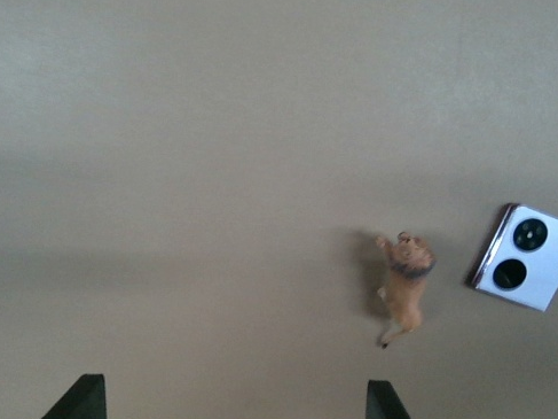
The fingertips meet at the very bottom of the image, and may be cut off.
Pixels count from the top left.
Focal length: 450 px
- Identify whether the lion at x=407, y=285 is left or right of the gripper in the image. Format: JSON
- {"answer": "right"}
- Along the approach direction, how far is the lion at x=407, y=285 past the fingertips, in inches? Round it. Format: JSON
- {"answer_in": 8}
